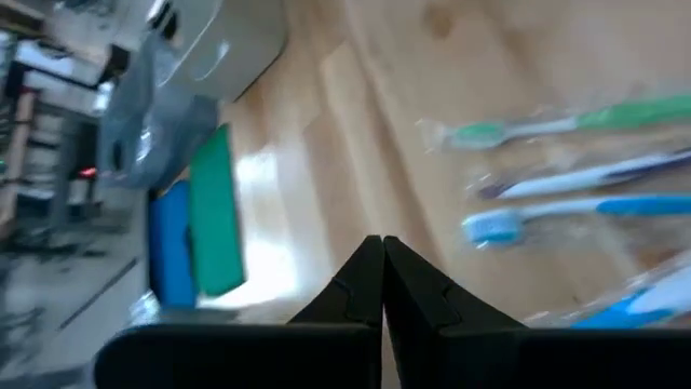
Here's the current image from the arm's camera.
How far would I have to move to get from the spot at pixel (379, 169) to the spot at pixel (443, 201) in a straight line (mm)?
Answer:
About 60 millimeters.
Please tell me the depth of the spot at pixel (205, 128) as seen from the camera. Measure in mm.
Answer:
About 448 millimeters.
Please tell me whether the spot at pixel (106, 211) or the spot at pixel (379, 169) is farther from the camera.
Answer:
The spot at pixel (106, 211).
